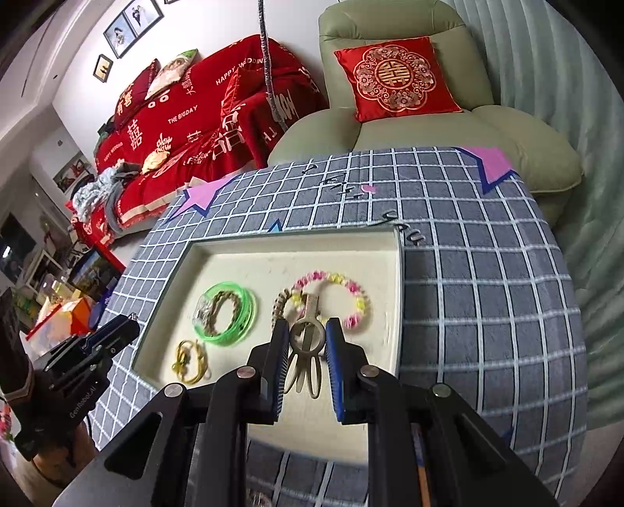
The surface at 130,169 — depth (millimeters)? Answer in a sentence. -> Measured from the camera, the surface at 130,169 is 1457 millimeters away.
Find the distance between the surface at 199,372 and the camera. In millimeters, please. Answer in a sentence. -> The distance from the camera to the surface at 199,372 is 229 millimeters.
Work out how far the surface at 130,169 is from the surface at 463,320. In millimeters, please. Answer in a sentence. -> The distance from the surface at 130,169 to the surface at 463,320 is 2202 millimeters.
